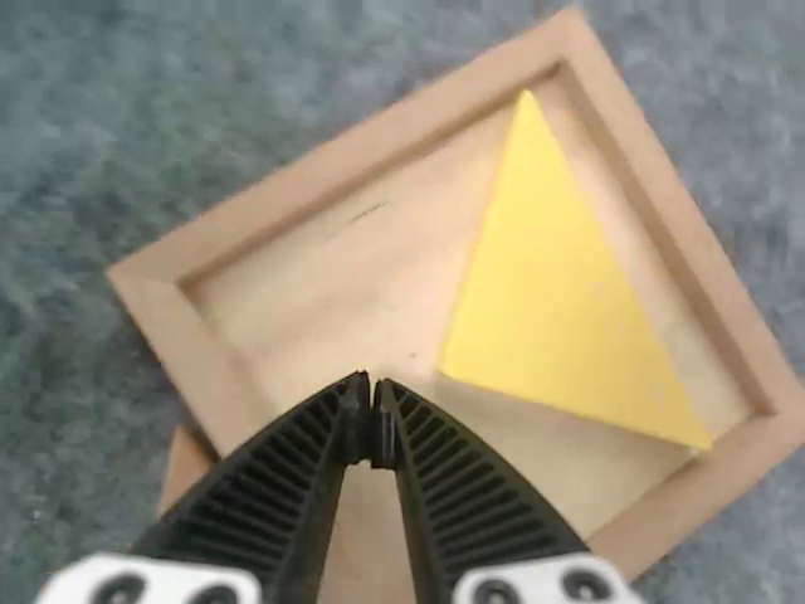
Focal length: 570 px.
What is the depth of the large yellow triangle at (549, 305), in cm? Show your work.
Actual span ≈ 5.5 cm
Edge pixels: (439, 363), (620, 268)
Span in pixels = √((620 - 439)² + (363 - 268)²) = 204 px
Depth = focal length · actual span / span in pixels = 570 · 5.5 / 204 = 15.4 cm
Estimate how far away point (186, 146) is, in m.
0.148
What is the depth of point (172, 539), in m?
0.081
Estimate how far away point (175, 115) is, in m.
0.148
